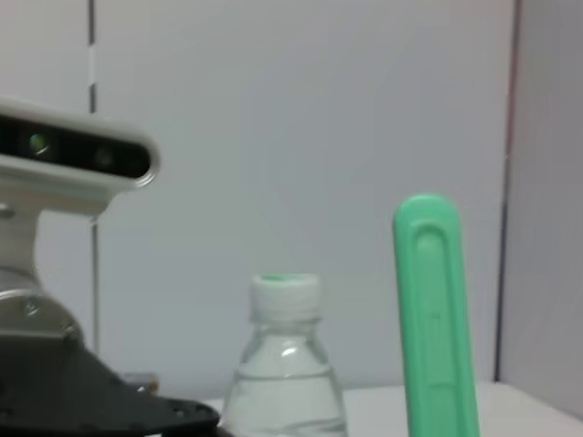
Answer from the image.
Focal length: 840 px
[request] For this image, is the point at x=552, y=141 less than 40 in away from the camera? (yes/no)
[reply] yes
[request] Looking from the camera, how much further away is the point at x=522, y=317 than the point at x=6, y=6?
[reply] 4.5 in
[request] depth of the point at x=280, y=184
[reply] 31.5 in
[request] How far off is the point at x=256, y=10 from whoever took this picture?
[reply] 30.5 in
